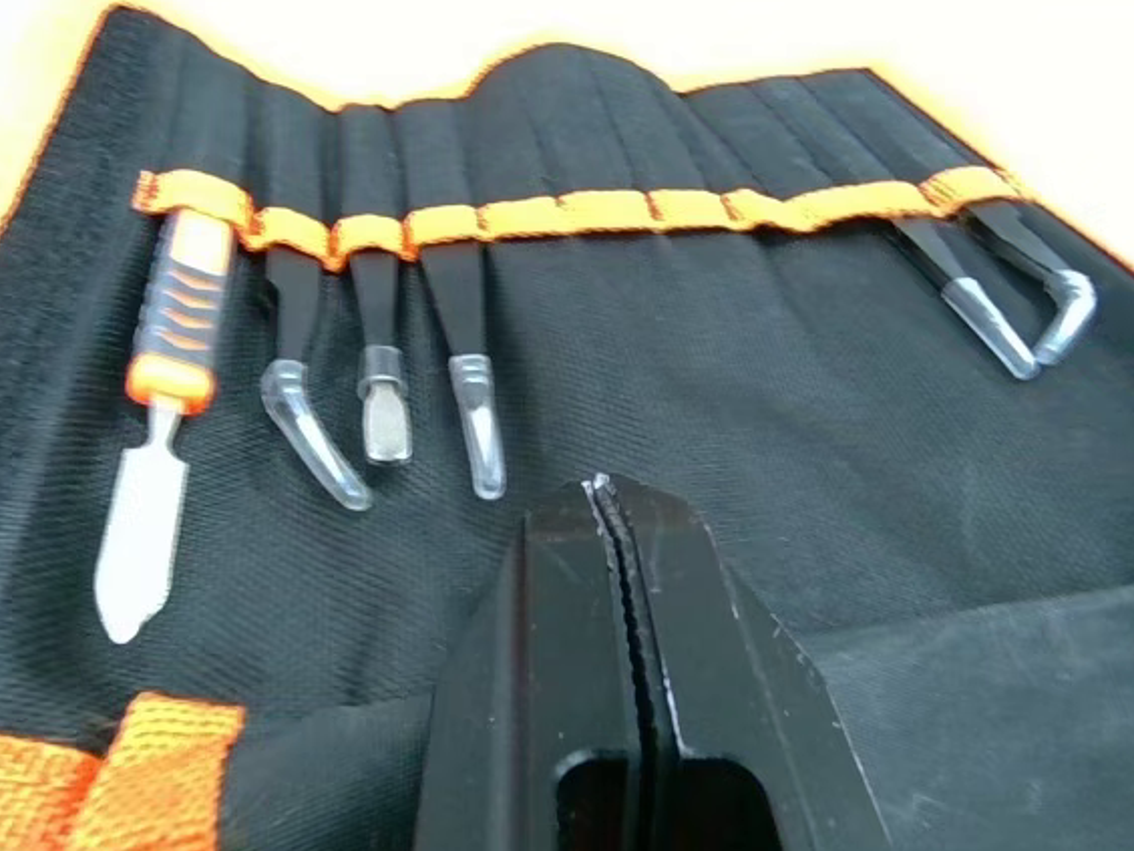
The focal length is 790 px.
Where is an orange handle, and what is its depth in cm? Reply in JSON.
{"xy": [175, 338], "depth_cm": 11.2}
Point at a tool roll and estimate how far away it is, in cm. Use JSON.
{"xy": [716, 328], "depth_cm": 12.7}
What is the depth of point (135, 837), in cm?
7.0
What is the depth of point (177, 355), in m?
0.110
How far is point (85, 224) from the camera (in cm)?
11.9
